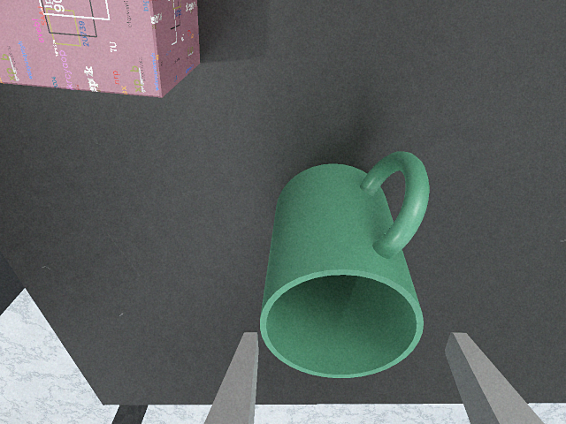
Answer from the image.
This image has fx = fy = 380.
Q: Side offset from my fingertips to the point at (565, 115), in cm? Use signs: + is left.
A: -13.4
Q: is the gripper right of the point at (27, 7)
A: yes
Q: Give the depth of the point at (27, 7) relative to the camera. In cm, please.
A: 14.0
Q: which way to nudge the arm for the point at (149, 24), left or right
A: left
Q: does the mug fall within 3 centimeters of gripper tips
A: no
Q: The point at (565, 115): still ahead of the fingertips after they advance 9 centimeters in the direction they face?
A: yes
